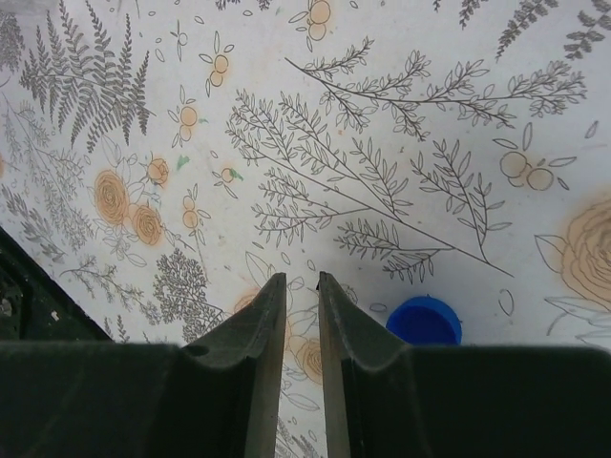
From the lens, point 200,140 is about 8.5 inches away.
Along the camera's viewing axis, point 260,287 is 8.4 inches out.
From the lens, point 125,139 is about 9.8 inches away.
